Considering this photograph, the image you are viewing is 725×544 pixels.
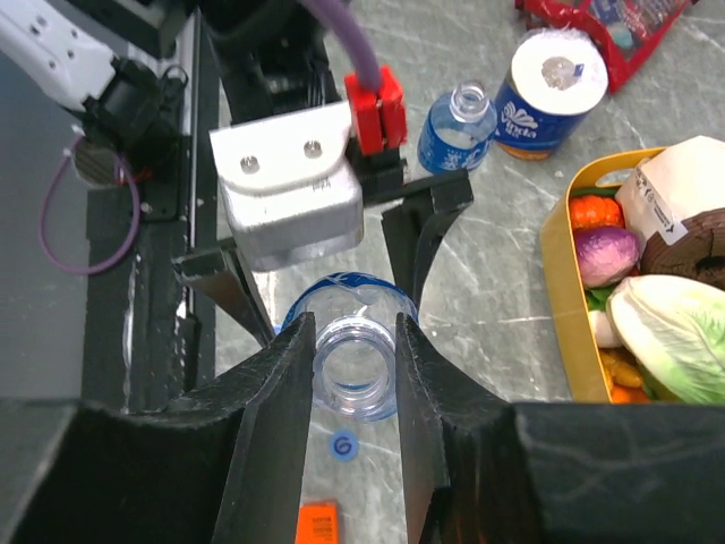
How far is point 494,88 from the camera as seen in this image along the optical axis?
1.931 feet

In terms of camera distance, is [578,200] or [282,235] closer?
[282,235]

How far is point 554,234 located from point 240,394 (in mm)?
446

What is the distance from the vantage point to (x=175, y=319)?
0.524 meters

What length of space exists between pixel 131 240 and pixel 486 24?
1.796 feet

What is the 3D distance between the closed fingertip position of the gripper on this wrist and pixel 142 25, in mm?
175

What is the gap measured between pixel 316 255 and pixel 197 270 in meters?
0.077

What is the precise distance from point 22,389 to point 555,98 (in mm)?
678

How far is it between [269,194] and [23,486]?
111 millimetres

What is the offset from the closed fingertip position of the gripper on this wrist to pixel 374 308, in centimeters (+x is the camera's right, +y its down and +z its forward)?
(0.7, -0.4, 1.3)

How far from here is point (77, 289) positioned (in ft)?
1.741

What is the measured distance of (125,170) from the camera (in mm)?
539

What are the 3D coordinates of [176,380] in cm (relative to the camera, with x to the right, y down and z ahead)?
(-22.3, 12.7, 50.7)

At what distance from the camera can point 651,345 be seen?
38.5 cm

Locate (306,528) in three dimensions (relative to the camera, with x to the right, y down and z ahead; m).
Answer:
(-0.011, 0.042, 0.072)

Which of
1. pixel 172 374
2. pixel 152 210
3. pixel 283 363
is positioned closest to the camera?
pixel 283 363

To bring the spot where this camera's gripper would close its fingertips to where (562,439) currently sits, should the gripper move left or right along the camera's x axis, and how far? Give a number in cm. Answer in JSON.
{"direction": "right", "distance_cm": 2.0}

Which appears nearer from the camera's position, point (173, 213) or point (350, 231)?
point (350, 231)

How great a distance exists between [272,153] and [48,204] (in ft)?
1.851

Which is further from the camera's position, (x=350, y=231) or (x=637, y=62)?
(x=637, y=62)

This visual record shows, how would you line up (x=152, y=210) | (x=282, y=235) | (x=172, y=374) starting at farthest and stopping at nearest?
(x=152, y=210) > (x=172, y=374) > (x=282, y=235)

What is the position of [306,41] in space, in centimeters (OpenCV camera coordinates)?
(-2.8, -10.0, 19.5)

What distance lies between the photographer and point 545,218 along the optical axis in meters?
0.548

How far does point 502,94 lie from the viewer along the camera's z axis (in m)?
0.513

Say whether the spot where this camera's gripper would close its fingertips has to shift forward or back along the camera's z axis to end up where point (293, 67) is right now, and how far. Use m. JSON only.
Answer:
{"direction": "forward", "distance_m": 0.052}

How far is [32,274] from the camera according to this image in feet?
1.760

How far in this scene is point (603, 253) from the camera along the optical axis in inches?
16.45
